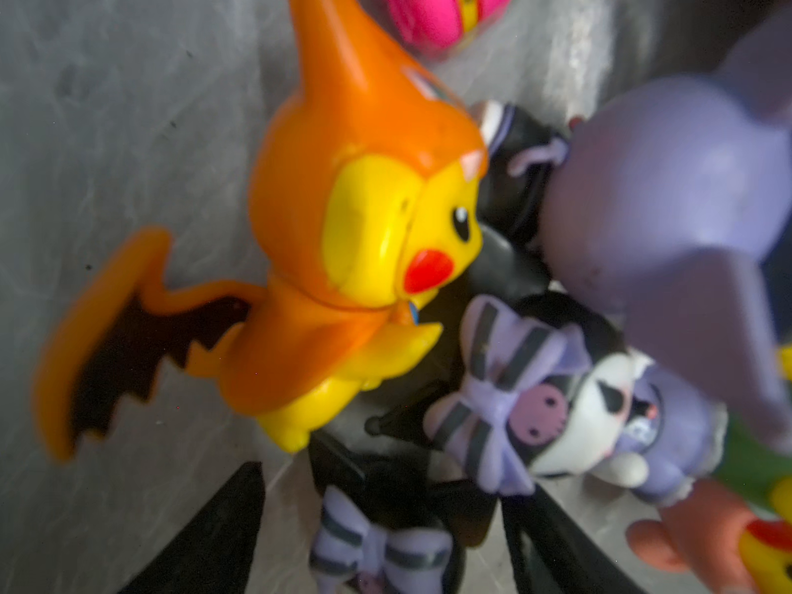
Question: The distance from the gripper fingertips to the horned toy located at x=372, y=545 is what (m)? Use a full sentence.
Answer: From the fingertips, the distance to the horned toy located at x=372, y=545 comes to 0.022 m.

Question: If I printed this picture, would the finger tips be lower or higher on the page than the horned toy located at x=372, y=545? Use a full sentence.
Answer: The finger tips are higher in the picture.

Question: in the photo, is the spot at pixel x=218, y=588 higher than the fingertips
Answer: No.

